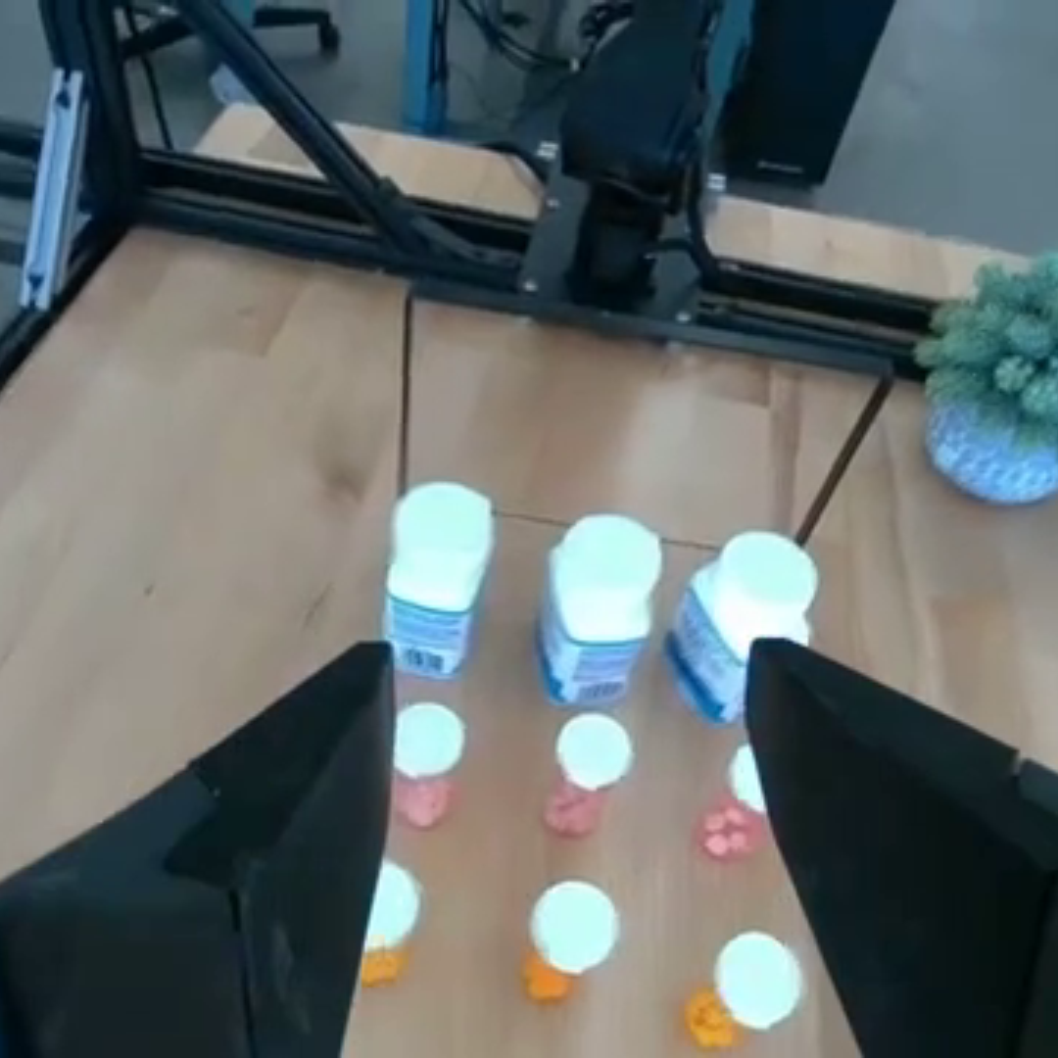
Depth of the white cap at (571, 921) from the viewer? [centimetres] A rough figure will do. 31 cm or so.
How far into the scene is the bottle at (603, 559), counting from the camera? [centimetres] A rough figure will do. About 38 cm from the camera.
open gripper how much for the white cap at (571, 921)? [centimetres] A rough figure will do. About 3 cm.
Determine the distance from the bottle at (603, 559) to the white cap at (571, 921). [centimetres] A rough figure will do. They're about 14 cm apart.
